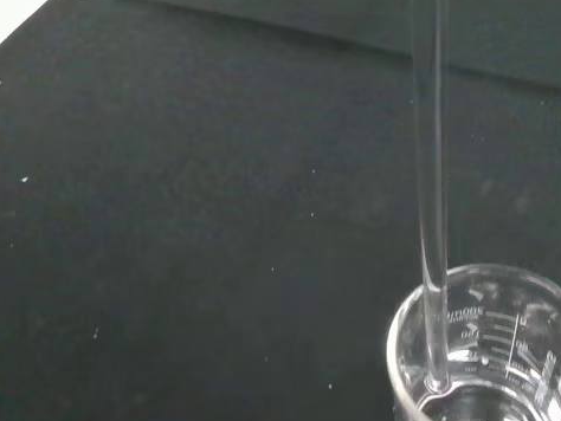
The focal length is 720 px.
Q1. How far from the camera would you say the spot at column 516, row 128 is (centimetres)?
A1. 41.2cm

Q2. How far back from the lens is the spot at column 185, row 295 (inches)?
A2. 14.7in

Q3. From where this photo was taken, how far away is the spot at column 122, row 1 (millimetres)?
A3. 543mm

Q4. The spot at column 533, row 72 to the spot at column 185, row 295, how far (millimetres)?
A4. 250mm

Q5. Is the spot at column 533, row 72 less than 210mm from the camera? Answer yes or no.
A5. no

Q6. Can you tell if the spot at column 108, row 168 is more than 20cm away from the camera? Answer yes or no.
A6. yes

